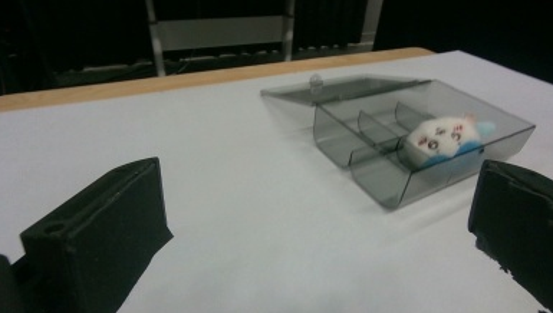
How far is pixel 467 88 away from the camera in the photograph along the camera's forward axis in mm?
486

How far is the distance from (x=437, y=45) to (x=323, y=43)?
1414 mm

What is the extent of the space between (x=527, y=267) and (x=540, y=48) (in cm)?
108.5

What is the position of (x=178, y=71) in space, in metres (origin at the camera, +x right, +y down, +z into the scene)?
(-0.612, -0.537, 1.984)

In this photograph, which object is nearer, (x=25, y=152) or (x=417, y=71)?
(x=25, y=152)

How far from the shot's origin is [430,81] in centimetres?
37.5

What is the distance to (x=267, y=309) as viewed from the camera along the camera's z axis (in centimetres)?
18.3

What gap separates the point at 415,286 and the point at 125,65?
1995mm

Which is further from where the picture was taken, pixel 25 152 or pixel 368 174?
pixel 25 152

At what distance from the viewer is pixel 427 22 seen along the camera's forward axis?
3.905 ft

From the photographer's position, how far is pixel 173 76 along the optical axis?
1.638ft

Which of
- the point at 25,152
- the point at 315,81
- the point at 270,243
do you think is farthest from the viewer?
the point at 315,81

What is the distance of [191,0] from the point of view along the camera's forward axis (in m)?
1.69

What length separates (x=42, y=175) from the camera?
268 mm

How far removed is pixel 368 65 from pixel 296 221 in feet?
1.32

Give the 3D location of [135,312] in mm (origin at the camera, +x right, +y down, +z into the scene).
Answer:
(-80, 89, 178)

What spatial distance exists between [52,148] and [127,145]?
0.07 metres

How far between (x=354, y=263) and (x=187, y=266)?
11.1 cm

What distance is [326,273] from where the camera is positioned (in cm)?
20.4

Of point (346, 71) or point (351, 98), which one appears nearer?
point (351, 98)

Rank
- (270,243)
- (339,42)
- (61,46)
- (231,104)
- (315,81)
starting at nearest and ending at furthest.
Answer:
(270,243), (231,104), (315,81), (61,46), (339,42)

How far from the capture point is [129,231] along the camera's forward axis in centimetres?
7.2

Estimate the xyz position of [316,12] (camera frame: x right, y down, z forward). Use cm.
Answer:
(29.8, -106.3, 228.8)
